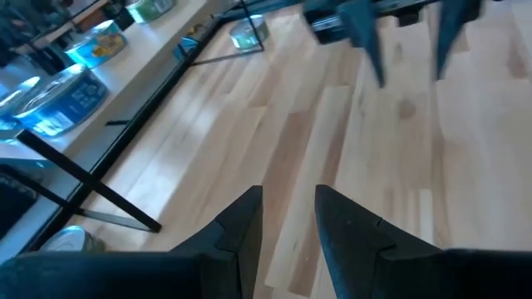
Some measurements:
Which direction, left or right, do you sweep the lid located at (61, 80) to get it farther from the gripper, as the camera sees it?
[A] left
[B] right
A
To drag the lid located at (61, 80) toward the centre of the photo, which way should it be pulled, right or left?
[A] left
[B] right
B
